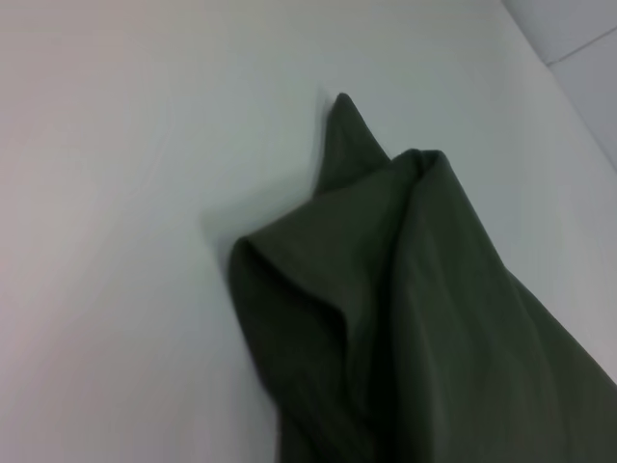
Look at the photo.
Which lies at the greater depth: the point at (82, 225) or the point at (350, 371)? -> The point at (350, 371)
what is distance between the point at (350, 371) and the point at (343, 427) -> 19 millimetres
Which is at a greater distance from the camera, the point at (581, 258) or the point at (239, 223)? -> The point at (581, 258)
Estimate the true distance between the point at (82, 225) and the point at (239, 223). -> 67 millimetres
